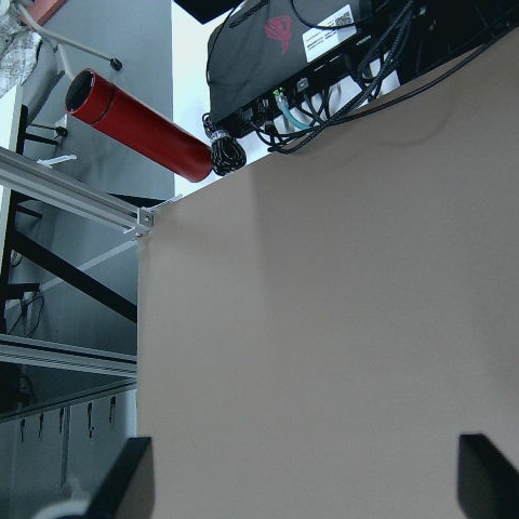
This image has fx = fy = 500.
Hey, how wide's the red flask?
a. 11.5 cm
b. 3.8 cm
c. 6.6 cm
c
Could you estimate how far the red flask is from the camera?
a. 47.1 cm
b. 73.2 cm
b
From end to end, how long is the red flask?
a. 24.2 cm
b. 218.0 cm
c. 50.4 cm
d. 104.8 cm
a
